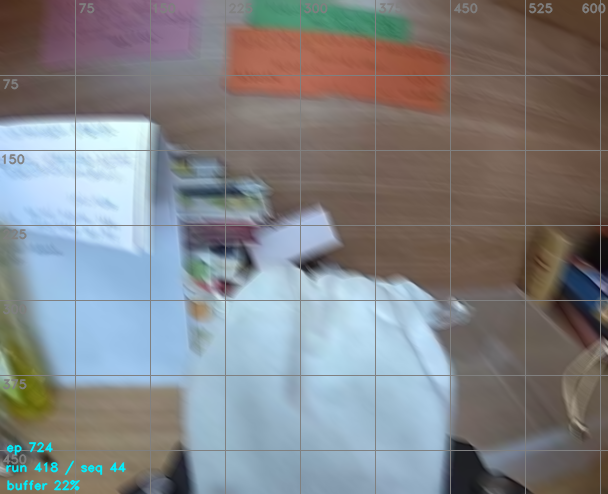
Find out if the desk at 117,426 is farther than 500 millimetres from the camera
No.
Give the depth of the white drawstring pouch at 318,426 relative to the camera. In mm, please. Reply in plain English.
It's about 78 millimetres away.
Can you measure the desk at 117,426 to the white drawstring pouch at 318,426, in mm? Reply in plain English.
Somewhere around 247 millimetres.
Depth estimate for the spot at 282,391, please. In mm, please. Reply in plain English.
That's 80 millimetres.
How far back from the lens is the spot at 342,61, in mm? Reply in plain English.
The spot at 342,61 sits about 343 millimetres away.
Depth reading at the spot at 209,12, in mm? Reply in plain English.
It's about 306 millimetres away.
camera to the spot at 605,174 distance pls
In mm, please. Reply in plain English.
I'd say 428 millimetres.
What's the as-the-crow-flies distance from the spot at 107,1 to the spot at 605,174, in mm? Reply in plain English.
Estimated: 597 millimetres.
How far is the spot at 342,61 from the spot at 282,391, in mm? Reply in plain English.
Around 332 millimetres.
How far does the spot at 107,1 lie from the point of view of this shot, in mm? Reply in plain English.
281 millimetres from the camera.
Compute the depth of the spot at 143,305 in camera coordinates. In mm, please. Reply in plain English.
It's 273 millimetres away.
